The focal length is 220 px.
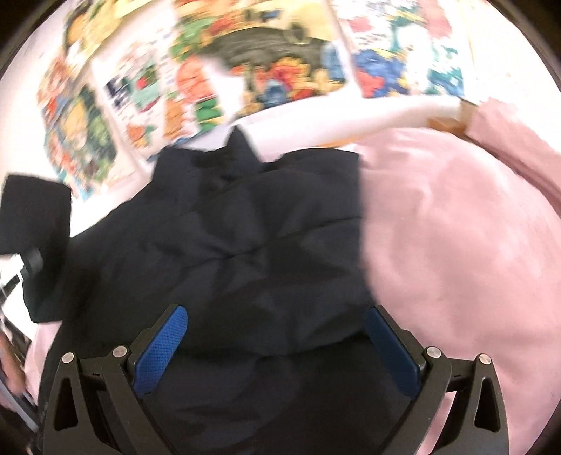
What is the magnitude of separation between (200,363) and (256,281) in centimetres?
9.2

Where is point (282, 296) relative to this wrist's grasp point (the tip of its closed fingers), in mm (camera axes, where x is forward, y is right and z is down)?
(44, 4, 8)

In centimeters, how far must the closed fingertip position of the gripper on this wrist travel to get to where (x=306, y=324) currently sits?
4.2

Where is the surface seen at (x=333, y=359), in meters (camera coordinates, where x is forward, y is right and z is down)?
(0.143, 0.044, 0.091)

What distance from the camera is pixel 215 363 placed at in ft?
0.51

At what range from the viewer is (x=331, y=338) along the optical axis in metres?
0.14

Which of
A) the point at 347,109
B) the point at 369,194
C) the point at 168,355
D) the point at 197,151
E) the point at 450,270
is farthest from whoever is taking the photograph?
the point at 197,151

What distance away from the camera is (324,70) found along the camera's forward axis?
11.19 inches

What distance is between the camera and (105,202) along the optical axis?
56.4 centimetres

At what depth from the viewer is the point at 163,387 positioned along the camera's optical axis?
0.478 feet

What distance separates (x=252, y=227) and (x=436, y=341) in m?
0.20

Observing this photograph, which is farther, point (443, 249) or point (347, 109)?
point (347, 109)

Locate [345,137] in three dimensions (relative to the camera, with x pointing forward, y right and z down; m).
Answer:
(0.375, 0.139, -0.214)

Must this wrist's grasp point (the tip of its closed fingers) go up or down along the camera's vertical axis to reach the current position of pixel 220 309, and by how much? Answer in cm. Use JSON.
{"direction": "down", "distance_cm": 2.3}

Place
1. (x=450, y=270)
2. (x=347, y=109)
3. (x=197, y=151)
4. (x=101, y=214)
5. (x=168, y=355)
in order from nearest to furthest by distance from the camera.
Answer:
(x=168, y=355) < (x=450, y=270) < (x=347, y=109) < (x=197, y=151) < (x=101, y=214)

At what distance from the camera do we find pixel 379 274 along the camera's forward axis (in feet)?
0.56

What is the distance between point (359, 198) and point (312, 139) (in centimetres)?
24.5

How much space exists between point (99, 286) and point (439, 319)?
0.42 metres

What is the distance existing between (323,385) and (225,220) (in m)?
0.19

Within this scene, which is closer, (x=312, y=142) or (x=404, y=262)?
(x=404, y=262)

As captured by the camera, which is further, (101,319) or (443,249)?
(101,319)

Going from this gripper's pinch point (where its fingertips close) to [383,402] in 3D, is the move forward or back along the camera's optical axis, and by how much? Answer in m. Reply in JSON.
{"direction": "back", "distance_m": 0.031}

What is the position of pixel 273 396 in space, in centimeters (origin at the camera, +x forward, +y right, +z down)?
(12.9, -0.3, 11.6)

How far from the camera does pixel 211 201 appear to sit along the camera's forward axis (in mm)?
273

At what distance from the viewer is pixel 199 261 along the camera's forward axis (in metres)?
0.20

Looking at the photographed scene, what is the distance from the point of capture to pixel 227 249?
0.21 meters

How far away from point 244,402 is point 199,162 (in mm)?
382
